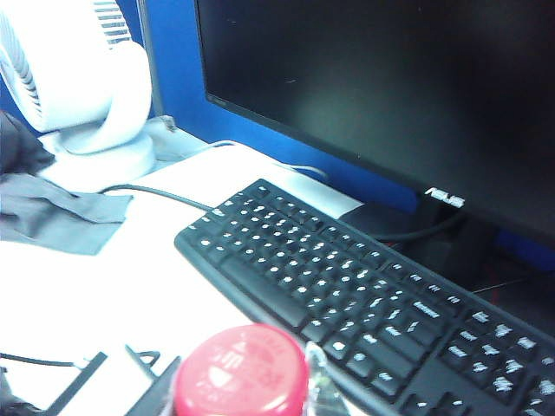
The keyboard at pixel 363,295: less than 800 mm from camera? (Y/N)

Y

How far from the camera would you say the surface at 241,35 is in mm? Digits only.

395

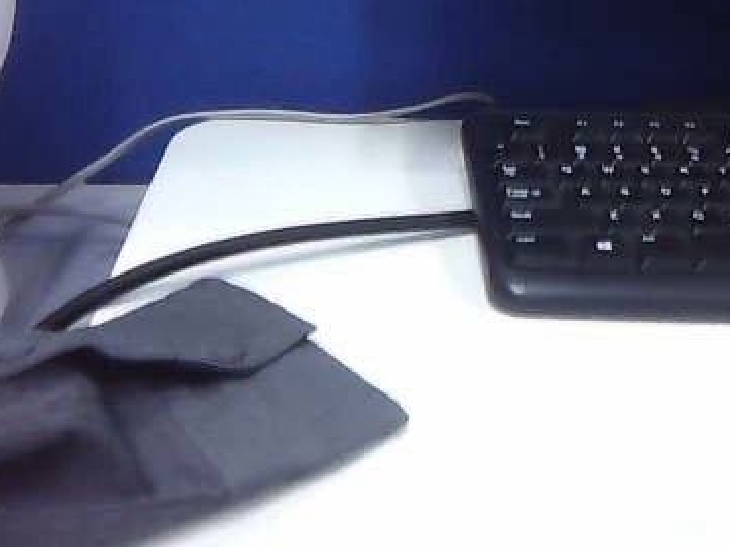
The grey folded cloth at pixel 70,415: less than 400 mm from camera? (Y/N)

Y

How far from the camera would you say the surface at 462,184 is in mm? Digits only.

478

